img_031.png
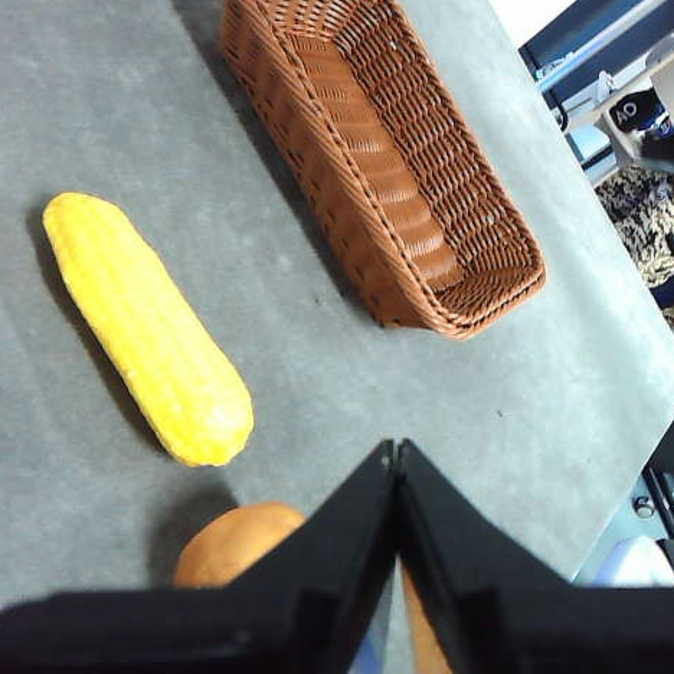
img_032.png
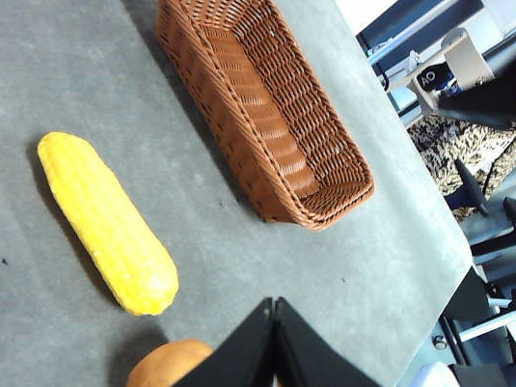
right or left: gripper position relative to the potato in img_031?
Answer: right
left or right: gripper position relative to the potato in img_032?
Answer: right
